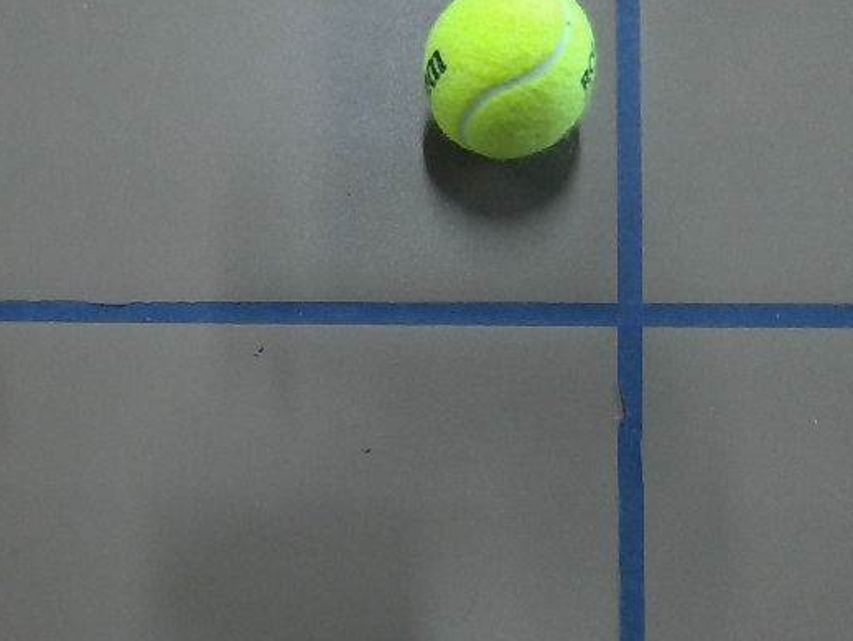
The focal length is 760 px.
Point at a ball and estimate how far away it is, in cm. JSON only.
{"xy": [509, 53], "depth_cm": 27.3}
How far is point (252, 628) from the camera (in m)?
0.331
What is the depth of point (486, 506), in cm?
32.3
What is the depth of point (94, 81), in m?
0.361
